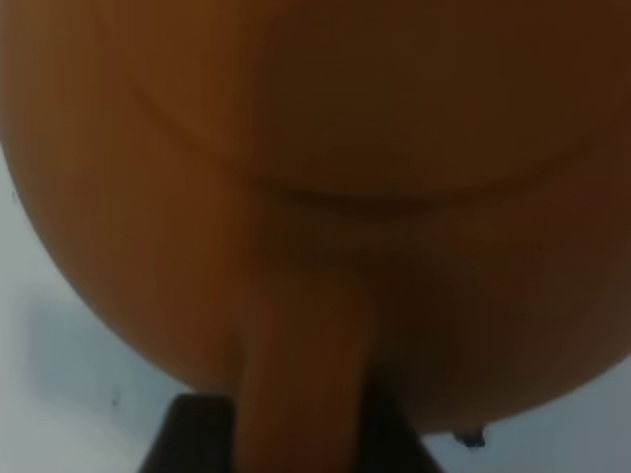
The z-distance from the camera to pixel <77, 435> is 0.28 m.
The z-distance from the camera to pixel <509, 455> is 0.23 m.
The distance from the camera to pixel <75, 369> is 0.28 m.
